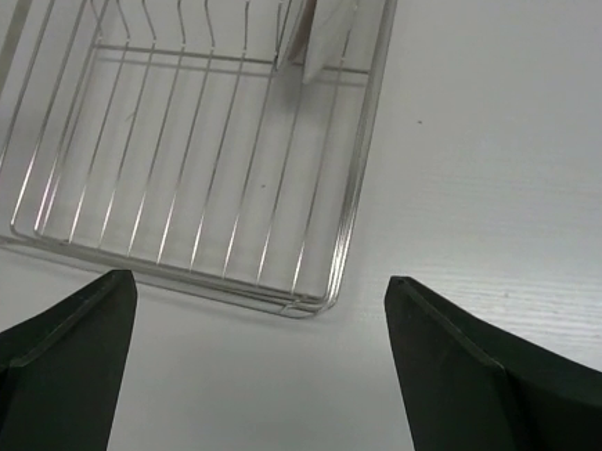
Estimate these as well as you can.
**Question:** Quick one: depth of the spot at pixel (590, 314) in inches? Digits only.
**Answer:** 16.2

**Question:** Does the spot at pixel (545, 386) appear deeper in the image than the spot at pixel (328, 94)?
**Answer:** No.

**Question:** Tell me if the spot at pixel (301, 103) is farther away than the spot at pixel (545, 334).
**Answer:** Yes.

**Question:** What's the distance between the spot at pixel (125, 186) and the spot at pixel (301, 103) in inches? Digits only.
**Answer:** 7.1

